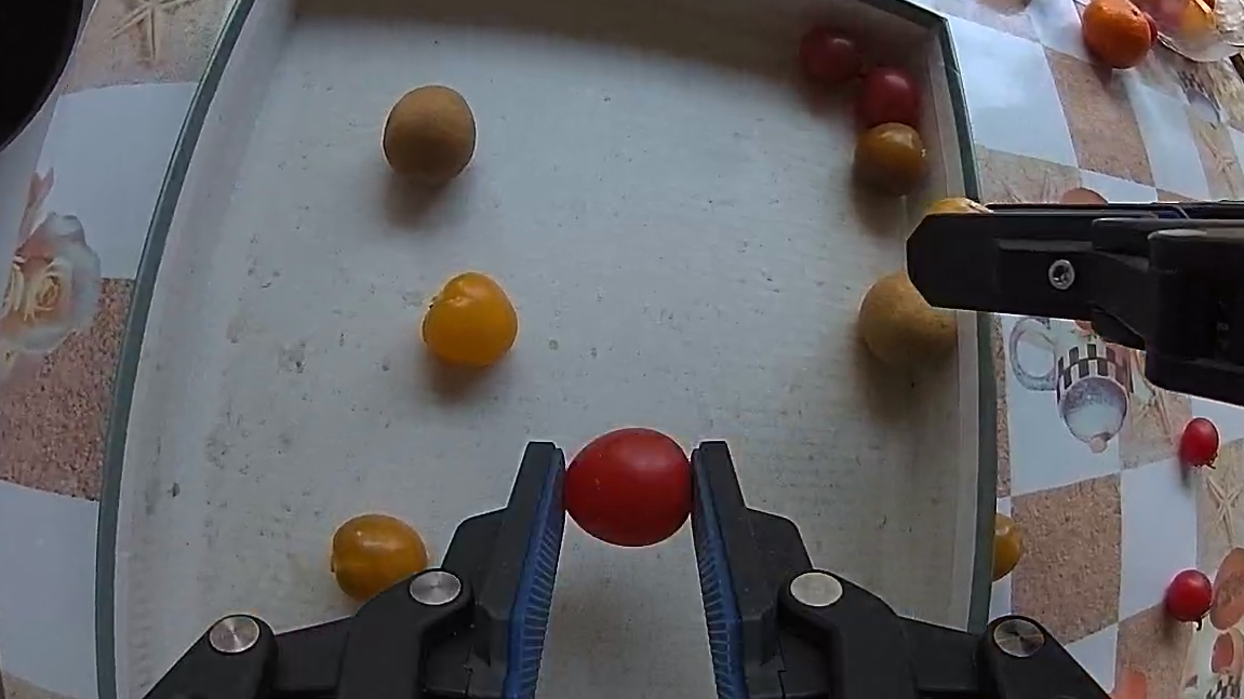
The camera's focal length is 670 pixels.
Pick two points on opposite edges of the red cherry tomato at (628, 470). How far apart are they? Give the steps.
Physical size ≈ 2.2 cm
Edge pixels: (628, 428), (628, 547)
Apparent size = 547 - 428 = 119 px
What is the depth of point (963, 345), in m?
0.169
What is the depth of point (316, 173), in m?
0.168
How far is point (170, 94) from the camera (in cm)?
16.6
